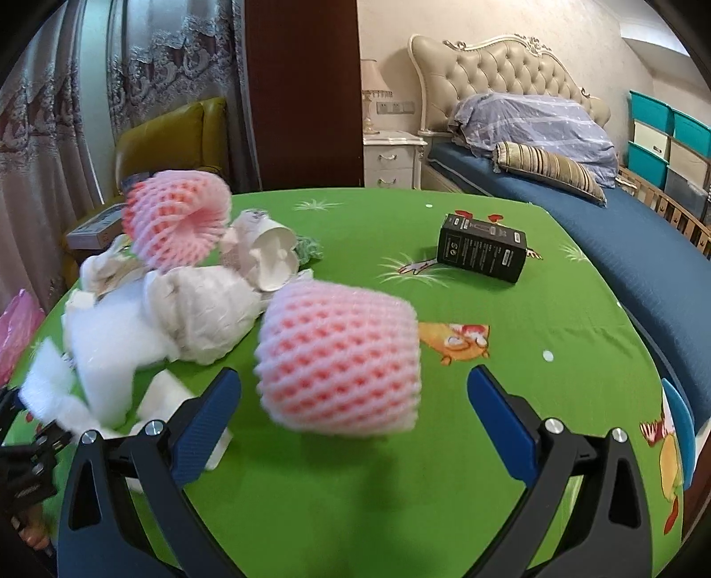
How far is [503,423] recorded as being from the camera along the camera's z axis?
7.7 centimetres

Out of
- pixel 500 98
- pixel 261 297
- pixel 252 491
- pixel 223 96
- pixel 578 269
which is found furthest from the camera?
pixel 223 96

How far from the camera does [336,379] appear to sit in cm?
10.8

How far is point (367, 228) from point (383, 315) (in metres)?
0.213

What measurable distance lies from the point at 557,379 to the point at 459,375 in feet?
0.262

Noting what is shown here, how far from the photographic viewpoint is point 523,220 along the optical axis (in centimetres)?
33.9

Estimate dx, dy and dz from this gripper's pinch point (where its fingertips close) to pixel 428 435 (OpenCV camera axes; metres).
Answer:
(0.041, 0.045, 0.008)

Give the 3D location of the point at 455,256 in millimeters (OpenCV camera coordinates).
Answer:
(96, -34, 248)

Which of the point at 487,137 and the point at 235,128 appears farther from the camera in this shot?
the point at 235,128

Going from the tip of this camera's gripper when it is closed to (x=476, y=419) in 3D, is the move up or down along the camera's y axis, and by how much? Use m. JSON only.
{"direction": "down", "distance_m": 0.040}

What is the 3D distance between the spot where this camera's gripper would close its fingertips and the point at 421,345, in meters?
0.074

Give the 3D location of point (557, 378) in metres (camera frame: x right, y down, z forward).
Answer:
(0.147, 0.062, 0.153)

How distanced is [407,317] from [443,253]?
145mm

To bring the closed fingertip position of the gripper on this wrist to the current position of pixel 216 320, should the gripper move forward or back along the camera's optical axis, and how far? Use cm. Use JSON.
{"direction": "forward", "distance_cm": 3.6}

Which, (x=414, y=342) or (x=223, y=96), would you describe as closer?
(x=414, y=342)

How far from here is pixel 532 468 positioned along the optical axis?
54mm

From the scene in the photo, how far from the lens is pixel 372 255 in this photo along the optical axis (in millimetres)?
275

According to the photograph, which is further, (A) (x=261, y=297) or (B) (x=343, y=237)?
(B) (x=343, y=237)

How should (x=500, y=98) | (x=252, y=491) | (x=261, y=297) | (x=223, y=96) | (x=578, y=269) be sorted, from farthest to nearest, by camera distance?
(x=223, y=96), (x=500, y=98), (x=578, y=269), (x=261, y=297), (x=252, y=491)

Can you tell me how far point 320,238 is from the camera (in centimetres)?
31.0

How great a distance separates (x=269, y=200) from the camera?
423 mm

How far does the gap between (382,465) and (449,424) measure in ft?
0.150

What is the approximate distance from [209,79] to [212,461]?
1911 millimetres

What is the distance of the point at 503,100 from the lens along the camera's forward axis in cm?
106.4

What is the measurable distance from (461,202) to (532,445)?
15.32 inches

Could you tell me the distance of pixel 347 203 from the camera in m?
0.382

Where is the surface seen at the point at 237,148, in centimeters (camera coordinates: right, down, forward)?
(-72.6, -88.9, 140.8)
